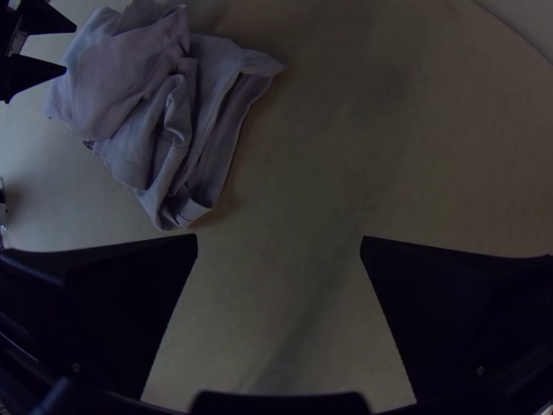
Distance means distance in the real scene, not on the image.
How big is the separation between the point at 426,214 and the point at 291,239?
130mm

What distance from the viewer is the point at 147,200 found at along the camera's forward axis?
0.767 ft

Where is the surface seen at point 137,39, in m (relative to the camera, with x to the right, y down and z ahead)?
(-0.125, -0.143, 0.173)

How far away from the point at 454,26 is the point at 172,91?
0.32 m

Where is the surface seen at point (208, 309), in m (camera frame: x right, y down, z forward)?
(-0.071, 0.108, 0.257)

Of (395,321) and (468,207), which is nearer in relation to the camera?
(395,321)

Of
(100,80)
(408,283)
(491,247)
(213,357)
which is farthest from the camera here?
(213,357)

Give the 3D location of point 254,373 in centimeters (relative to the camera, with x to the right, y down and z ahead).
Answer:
(-2.4, 18.6, 25.2)

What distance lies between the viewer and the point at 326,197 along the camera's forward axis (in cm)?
23.4

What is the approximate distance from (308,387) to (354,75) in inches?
13.11

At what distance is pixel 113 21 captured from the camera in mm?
213

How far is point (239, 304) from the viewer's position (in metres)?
0.25

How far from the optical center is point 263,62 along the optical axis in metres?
0.22

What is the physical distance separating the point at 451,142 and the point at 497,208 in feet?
0.30

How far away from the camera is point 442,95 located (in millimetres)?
211

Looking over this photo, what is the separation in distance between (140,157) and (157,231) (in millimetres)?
89

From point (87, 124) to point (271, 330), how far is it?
0.28m

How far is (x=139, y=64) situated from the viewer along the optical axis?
190 mm

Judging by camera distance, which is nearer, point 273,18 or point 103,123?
point 103,123

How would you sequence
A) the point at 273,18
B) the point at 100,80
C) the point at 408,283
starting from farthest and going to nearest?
1. the point at 273,18
2. the point at 100,80
3. the point at 408,283

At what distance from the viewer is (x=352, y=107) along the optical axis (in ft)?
0.75

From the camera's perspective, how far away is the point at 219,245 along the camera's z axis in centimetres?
25.2
